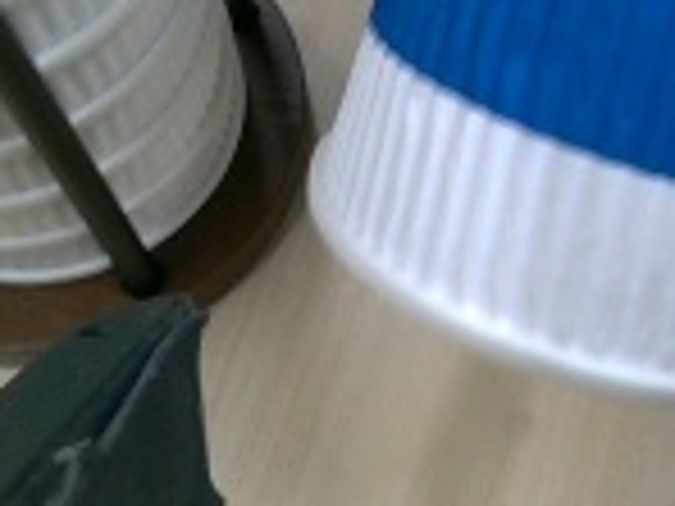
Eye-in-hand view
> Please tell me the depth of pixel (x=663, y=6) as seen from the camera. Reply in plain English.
It's 8.9 centimeters away.
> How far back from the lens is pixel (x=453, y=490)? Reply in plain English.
19.0 centimeters or so.
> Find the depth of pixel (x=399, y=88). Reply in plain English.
Close to 10.7 centimeters.
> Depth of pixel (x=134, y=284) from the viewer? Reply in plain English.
Approximately 19.3 centimeters.
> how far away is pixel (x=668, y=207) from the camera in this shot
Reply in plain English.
9.4 centimeters or so.
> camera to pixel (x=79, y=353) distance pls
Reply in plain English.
Around 8.7 centimeters.
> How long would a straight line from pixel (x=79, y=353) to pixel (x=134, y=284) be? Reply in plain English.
It's about 10.7 centimeters.
